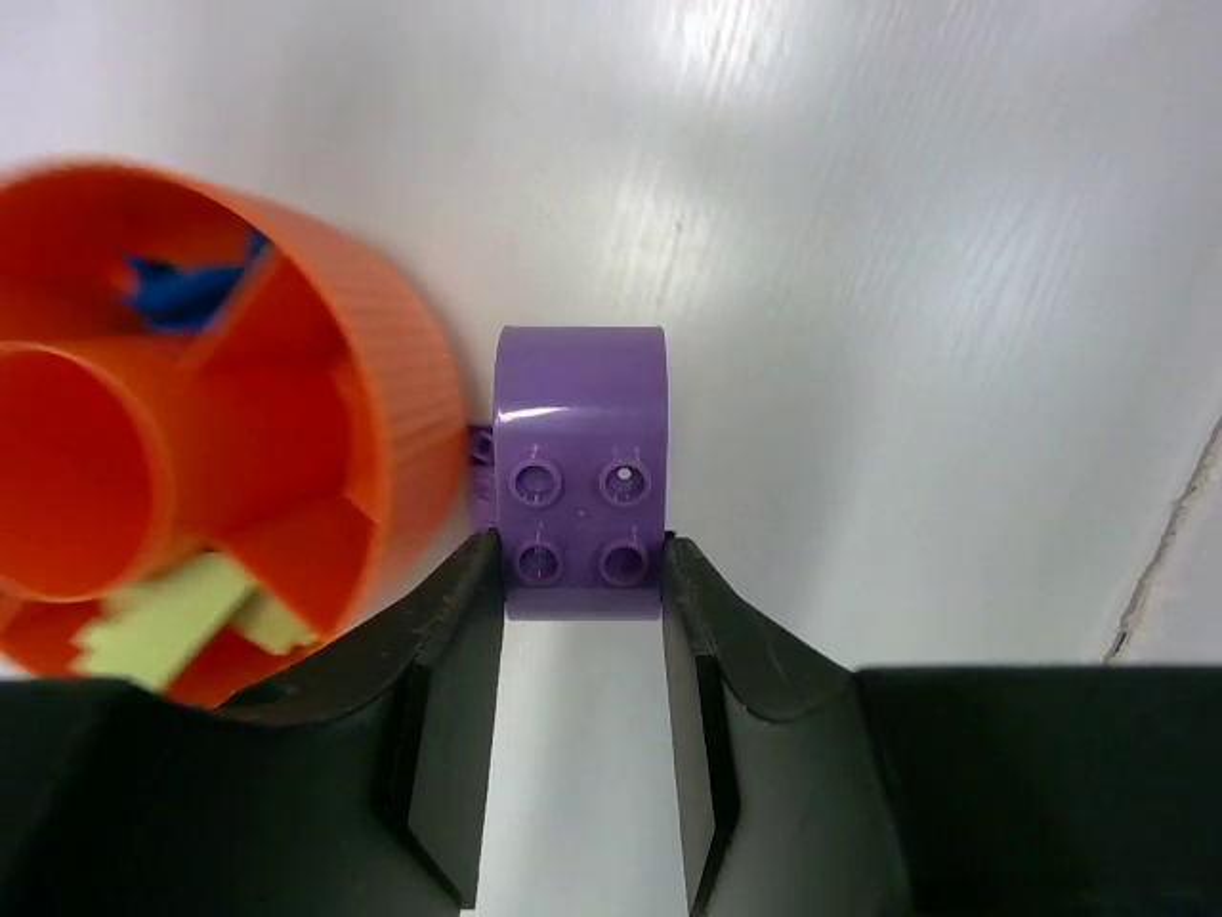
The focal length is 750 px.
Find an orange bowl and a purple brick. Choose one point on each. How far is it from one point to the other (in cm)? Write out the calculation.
Orange bowl: at (392, 411), depth ≈ 20.0 cm
Purple brick: at (581, 467), depth ≈ 13.4 cm
Offset in the image plane ≈ 5.6 cm
Depth offset = 20.0 - 13.4 = 6.6 cm
Total distance = √(offset in the image plane² + depth offset²) = √(5.6² + 6.6²) = 8.7 cm
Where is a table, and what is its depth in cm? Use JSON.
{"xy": [1156, 554], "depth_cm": 26.1}
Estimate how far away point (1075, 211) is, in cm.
24.4
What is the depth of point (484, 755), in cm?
11.9
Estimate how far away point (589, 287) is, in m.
0.266
